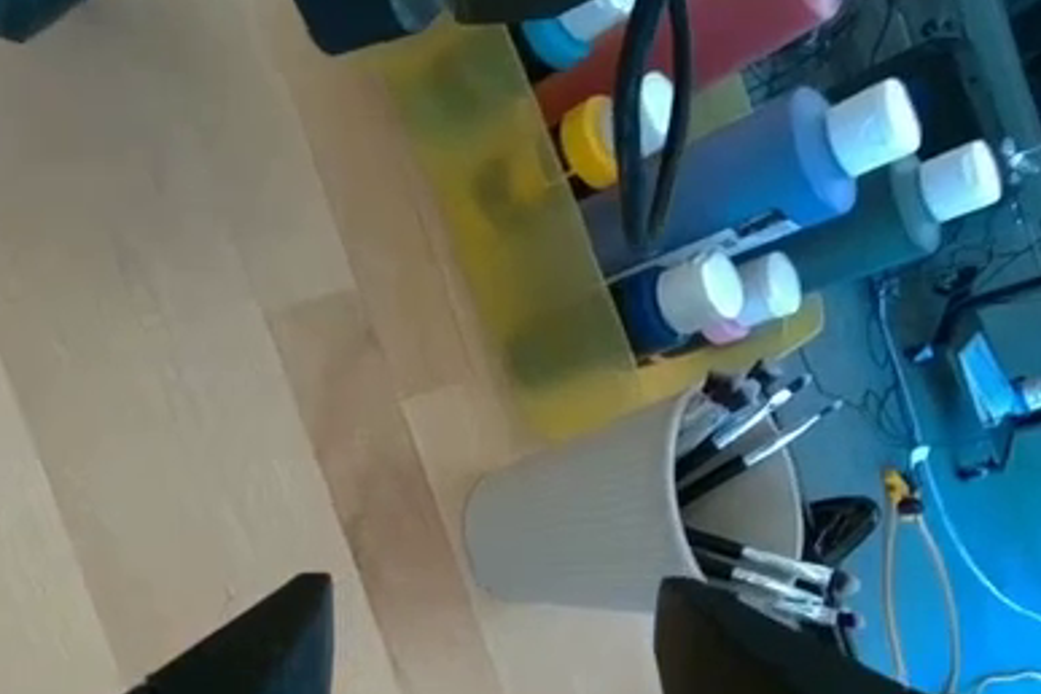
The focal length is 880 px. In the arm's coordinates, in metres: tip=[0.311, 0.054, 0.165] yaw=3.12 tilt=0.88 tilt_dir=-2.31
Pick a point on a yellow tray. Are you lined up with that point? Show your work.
Yellow tray: pixel (447, 68)
Going straight down, the gripper lands at: (60, 658)
Offset right in the picture ≈ 0.115 m
Offset up in the picture ≈ 0.235 m
Picture right, in the arm's axes = (cos(yaw), sin(yaw)) = (cos(3.12), sin(3.12)) = (-1.000, 0.022)
Picture up, in the arm's axes = (-sin(yaw), cos(yaw)) = (-0.022, -1.000)
Move = offset right × picture right + offset up × picture up = 0.115 × (-1.000, 0.022) + 0.235 × (-0.022, -1.000) = (-0.120, -0.232) m
Goal = tip + move = (0.311, 0.054) + (-0.120, -0.232) = (0.191, -0.178) m
Distance to move = √((-0.120)² + (-0.232)²) = 0.261 m
Lined up (within 0.02 m)? 0.261 ≥ 0.02, so no
